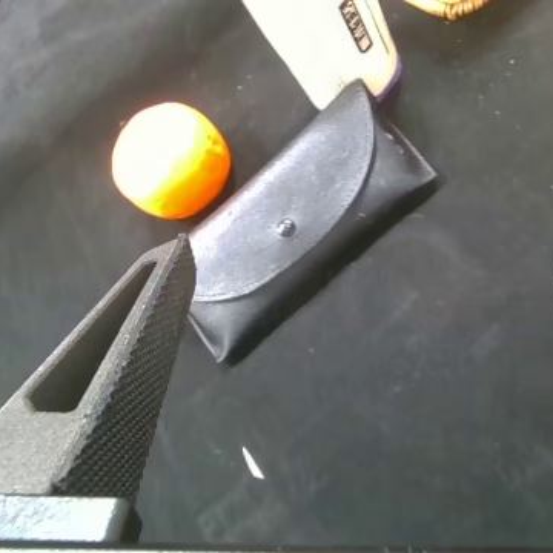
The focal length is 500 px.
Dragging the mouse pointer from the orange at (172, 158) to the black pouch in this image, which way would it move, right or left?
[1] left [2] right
2
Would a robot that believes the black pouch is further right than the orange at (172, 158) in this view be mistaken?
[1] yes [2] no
2
